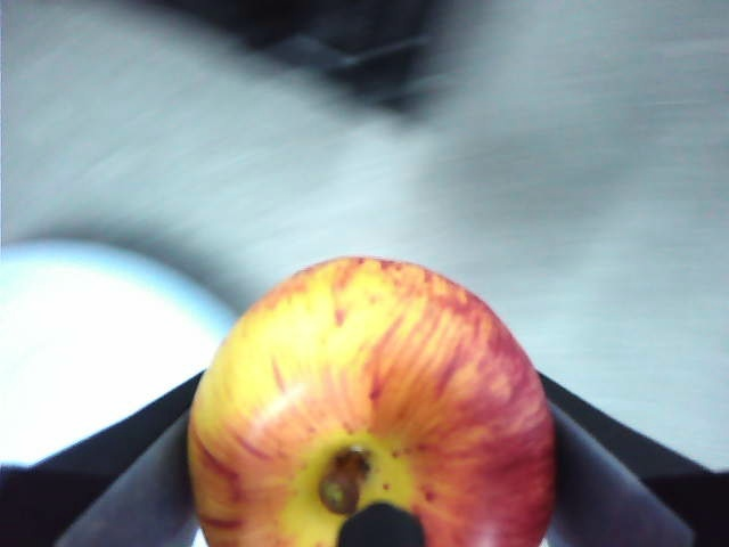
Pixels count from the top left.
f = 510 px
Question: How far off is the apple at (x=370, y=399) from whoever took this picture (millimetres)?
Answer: The depth is 82 millimetres.

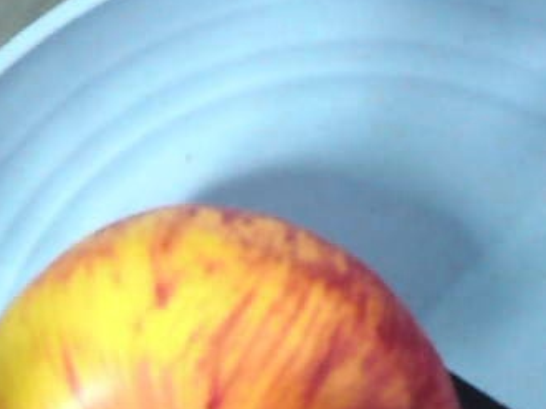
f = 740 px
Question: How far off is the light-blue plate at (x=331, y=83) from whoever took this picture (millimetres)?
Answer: The depth is 141 millimetres.

